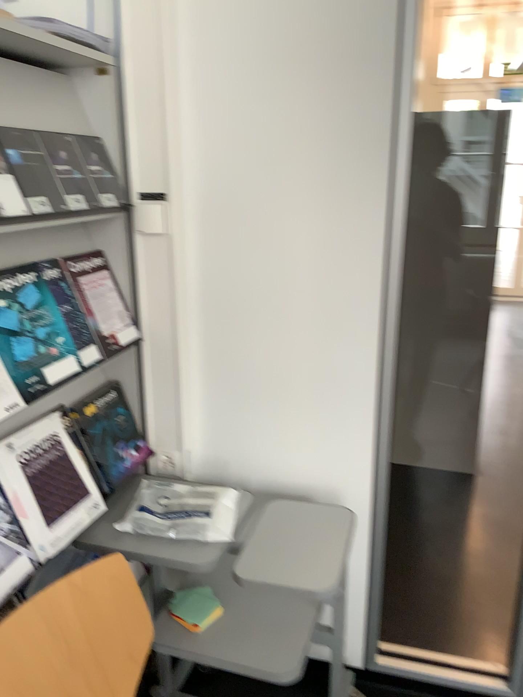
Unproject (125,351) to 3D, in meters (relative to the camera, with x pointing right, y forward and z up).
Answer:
(-0.39, 1.68, -0.03)

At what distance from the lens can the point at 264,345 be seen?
1659 mm

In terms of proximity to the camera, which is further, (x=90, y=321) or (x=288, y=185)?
(x=288, y=185)

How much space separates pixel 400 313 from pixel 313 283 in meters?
0.25

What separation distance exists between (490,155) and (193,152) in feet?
5.97

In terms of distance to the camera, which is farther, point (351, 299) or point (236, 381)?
point (236, 381)

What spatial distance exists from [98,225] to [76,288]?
8.8 inches

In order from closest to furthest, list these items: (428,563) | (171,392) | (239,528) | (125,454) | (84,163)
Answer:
(84,163) → (239,528) → (125,454) → (171,392) → (428,563)

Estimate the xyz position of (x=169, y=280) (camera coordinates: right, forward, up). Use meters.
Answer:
(-0.26, 1.64, 0.17)

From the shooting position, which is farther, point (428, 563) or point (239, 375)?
point (428, 563)

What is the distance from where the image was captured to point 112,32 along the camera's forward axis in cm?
152

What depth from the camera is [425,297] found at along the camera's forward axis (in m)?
3.04

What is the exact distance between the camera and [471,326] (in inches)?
119

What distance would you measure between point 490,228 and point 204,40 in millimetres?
1896

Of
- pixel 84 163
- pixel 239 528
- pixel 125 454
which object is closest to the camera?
pixel 84 163

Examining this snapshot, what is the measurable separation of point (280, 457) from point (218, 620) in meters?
0.48

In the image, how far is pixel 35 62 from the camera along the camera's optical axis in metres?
1.32

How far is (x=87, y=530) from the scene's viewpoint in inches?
58.0

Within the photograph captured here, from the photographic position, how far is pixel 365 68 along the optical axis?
1.39m

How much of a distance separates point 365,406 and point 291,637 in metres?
0.62

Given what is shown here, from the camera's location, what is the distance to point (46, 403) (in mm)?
1279

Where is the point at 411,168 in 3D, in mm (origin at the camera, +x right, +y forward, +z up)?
(503, 1928, 574)

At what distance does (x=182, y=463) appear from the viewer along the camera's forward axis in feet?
6.01
